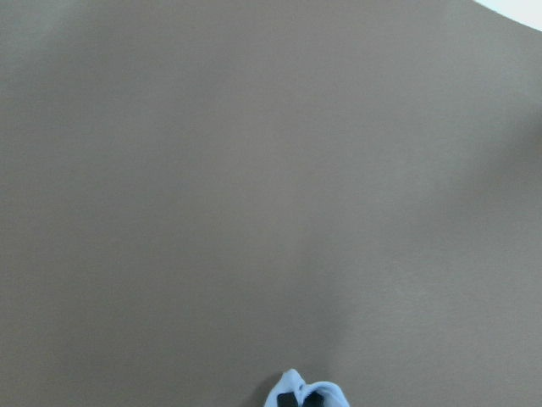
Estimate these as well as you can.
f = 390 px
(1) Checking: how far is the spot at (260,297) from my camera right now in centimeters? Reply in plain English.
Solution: The distance from the camera to the spot at (260,297) is 17.8 cm.
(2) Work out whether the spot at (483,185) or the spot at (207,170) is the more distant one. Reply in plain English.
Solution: From the camera's viewpoint, the farther of the spot at (483,185) and the spot at (207,170) is the spot at (483,185).
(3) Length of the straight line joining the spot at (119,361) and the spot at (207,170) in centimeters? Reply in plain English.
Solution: The distance separating the spot at (119,361) and the spot at (207,170) is roughly 9.3 cm.
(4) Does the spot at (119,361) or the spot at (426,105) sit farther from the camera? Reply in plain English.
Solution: Given the spot at (119,361) and the spot at (426,105), the farther one from the lens is the spot at (426,105).
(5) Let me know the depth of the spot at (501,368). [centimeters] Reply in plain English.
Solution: Measured from the camera, the spot at (501,368) is 18.9 cm away.
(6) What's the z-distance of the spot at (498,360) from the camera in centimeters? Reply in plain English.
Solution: The distance from the camera to the spot at (498,360) is 19.0 cm.
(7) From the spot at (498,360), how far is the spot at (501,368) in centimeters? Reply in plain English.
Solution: The actual distance between the spot at (498,360) and the spot at (501,368) is close to 0.4 cm.
